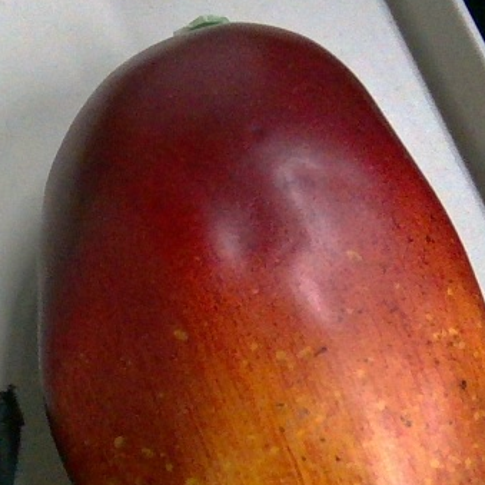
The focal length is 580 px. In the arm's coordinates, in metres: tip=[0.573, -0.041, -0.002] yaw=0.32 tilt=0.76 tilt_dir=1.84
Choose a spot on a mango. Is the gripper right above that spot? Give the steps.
Mango: at (286, 339)
Where the gripper would land: (236, 396)
Offset right in the image ≈ 0.002 m
Offset up in the image ≈ 0.007 m
Image right, in the arm's axes = (cos(yaw), sin(yaw)) = (cos(0.32), sin(0.32)) = (0.949, 0.315)
Image up, in the arm's axes = (-sin(yaw), cos(yaw)) = (-0.315, 0.949)
Move = offset right × image right + offset up × image up = 0.002 × (0.949, 0.315) + 0.007 × (-0.315, 0.949) = (0.000, 0.007) m
New position = tip + move = (0.573, -0.041) + (0.000, 0.007) = (0.573, -0.034) m
Distance to move = √(0.000² + 0.007²) = 0.007 m
Lined up (within 0.02 m)? 0.007 < 0.02, so yes
